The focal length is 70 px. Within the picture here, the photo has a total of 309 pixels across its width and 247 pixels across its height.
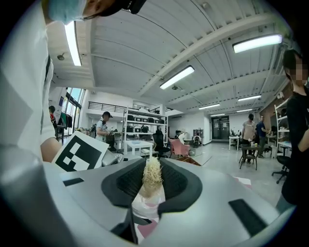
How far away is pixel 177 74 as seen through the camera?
1638 millimetres

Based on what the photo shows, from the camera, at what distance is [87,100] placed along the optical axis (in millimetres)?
5843

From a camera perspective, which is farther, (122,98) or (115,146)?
(122,98)

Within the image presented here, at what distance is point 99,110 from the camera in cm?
687.0

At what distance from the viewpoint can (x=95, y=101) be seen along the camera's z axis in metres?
6.543

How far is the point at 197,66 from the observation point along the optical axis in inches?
62.49

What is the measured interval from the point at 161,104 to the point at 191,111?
263.4cm

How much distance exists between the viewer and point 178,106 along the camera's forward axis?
189.64 inches

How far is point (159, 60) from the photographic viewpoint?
159.1 centimetres

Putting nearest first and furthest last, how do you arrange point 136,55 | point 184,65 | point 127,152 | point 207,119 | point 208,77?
1. point 136,55
2. point 184,65
3. point 208,77
4. point 127,152
5. point 207,119

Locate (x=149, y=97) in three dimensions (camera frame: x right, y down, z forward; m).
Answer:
(-0.210, -1.348, 3.850)

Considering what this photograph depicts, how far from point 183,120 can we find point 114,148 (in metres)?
4.993

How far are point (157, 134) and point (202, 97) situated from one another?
3.106 meters

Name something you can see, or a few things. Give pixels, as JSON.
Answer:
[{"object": "tan loofah scrubber", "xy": [151, 177]}]

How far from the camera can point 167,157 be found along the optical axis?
9.081 feet

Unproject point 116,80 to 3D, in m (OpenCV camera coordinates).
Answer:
(-1.400, -1.608, 2.385)

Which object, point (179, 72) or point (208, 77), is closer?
point (179, 72)

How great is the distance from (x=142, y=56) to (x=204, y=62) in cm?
165.2
